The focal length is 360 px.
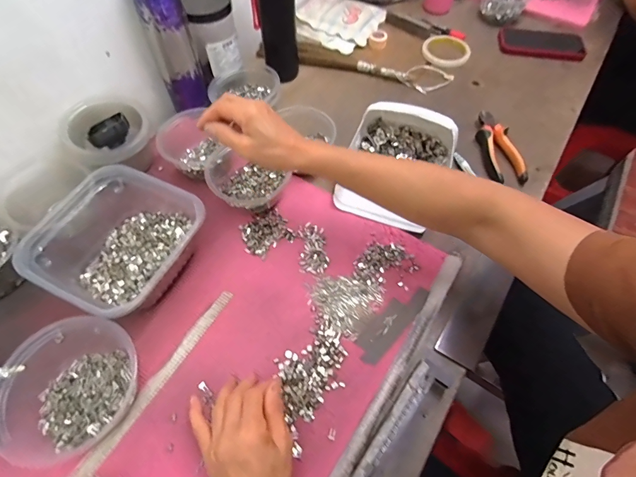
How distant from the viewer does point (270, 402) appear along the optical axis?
35.3 centimetres

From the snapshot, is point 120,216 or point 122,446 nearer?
point 122,446

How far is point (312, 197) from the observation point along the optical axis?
21.12 inches

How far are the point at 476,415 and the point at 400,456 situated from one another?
33.30 inches

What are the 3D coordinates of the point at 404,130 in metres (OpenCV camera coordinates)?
(0.138, -0.171, 0.567)

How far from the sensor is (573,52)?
0.75 meters

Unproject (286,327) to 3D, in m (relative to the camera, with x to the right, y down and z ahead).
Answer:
(-0.039, 0.110, 0.442)

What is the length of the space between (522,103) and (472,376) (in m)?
0.67

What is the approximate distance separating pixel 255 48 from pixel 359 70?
0.22 meters

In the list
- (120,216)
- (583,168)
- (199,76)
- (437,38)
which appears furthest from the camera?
(583,168)

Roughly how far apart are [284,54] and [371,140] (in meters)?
0.26

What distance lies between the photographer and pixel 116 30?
20.63 inches

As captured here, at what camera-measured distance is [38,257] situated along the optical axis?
0.42m

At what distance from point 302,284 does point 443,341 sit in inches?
7.44

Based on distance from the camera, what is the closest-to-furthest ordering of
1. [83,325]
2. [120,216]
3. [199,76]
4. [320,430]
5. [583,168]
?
[320,430] → [83,325] → [120,216] → [199,76] → [583,168]

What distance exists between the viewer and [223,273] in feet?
1.57

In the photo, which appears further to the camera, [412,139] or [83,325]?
[412,139]

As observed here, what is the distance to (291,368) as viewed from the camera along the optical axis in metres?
0.41

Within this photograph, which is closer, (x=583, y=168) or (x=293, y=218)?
(x=293, y=218)

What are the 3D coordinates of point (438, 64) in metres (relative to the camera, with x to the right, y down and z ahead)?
(0.240, -0.346, 0.711)

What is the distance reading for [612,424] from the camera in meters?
0.29

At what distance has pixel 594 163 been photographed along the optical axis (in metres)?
1.37

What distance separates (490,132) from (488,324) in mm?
326
